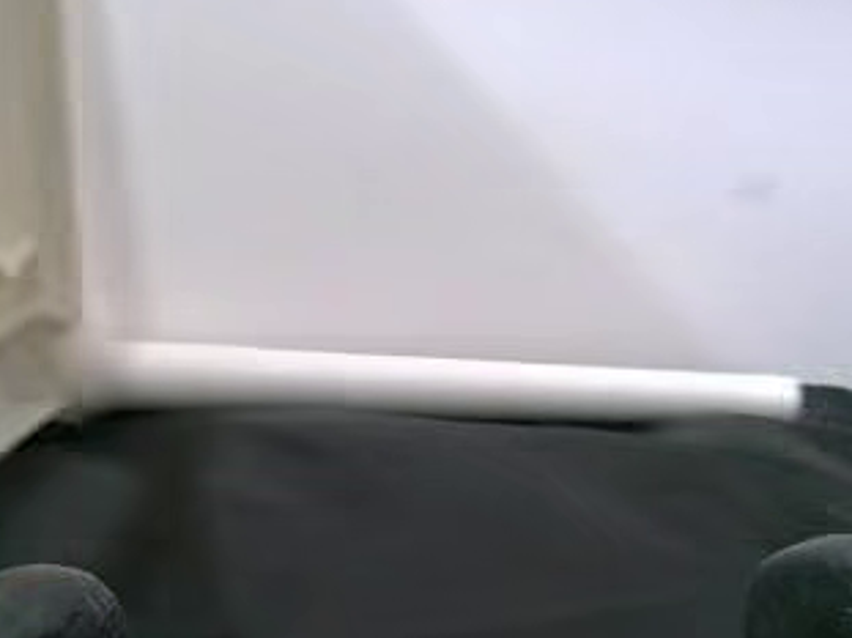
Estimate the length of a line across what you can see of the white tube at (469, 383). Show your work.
True size ≈ 35.8 cm
Opposite edges: (89, 373), (801, 392)
Apparent size = √((801 − 89)² + (392 − 373)²) = 712 px
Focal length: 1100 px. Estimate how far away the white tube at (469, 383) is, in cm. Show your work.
Distance = focal length × true size ÷ apparent size = 1100 × 35.8 ÷ 712 = 55.3 cm
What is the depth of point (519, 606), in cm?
33.7
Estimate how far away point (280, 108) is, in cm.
56.4
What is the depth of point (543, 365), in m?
0.547
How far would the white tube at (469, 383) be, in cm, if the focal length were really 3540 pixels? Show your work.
Distance = focal length × true size ÷ apparent size = 3540 × 35.8 ÷ 712 = 178.0 cm
